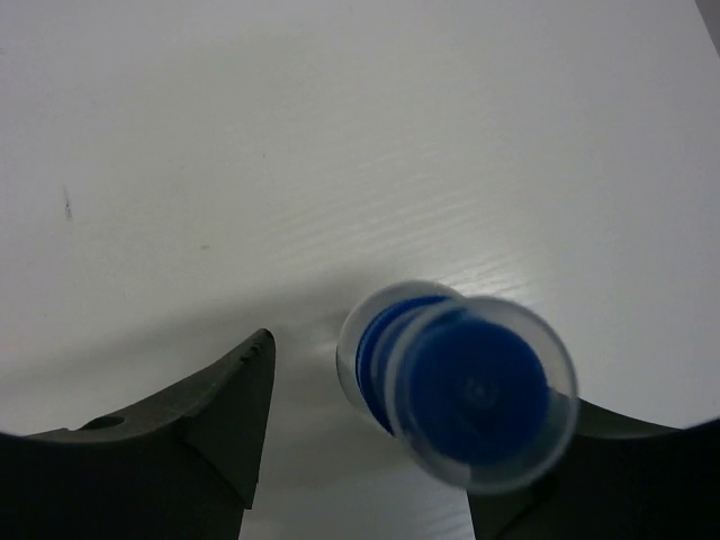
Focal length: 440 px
- camera range to the surface at 654,332: 170 millimeters
- distance from camera to the surface at 203,290: 171 millimeters
- viewer distance to the surface at 577,137: 181 millimeters
